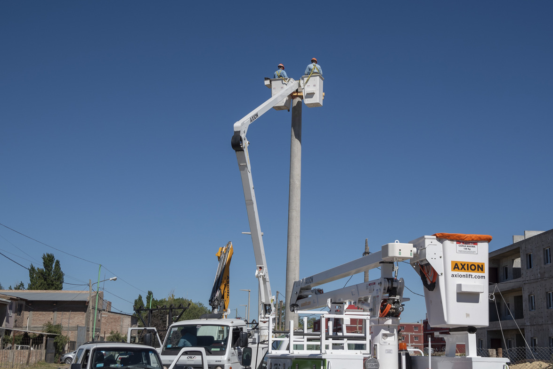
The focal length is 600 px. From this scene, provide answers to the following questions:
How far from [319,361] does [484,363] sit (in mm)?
2225

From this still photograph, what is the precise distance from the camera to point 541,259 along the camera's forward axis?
40777 millimetres

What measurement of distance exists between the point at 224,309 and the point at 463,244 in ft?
47.7

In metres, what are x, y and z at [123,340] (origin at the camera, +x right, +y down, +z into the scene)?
(-14.14, 14.42, 56.39)

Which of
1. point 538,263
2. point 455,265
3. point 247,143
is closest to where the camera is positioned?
point 455,265

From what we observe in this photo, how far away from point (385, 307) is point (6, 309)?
50449 mm

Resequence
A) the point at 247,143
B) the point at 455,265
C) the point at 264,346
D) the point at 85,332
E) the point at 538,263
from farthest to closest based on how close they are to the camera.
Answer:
1. the point at 85,332
2. the point at 538,263
3. the point at 247,143
4. the point at 264,346
5. the point at 455,265

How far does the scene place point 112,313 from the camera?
72.3 meters

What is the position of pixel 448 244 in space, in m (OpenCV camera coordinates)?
(2.44, 0.85, 8.41)

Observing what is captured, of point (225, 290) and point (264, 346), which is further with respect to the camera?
point (225, 290)

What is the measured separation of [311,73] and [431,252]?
1960 cm

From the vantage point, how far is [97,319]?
63.8 meters

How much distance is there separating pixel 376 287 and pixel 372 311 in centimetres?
39

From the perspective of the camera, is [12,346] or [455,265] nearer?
[455,265]

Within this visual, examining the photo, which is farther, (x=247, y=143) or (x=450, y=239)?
(x=247, y=143)

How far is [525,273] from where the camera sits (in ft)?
140

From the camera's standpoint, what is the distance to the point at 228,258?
72.5ft

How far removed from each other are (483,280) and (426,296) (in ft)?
2.83

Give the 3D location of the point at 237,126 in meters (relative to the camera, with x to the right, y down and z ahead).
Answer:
(-1.27, -1.90, 19.58)

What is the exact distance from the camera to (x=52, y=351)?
158ft

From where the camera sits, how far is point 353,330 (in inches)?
424

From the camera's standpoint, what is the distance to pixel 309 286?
1414 centimetres

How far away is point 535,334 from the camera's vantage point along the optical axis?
41.1 metres
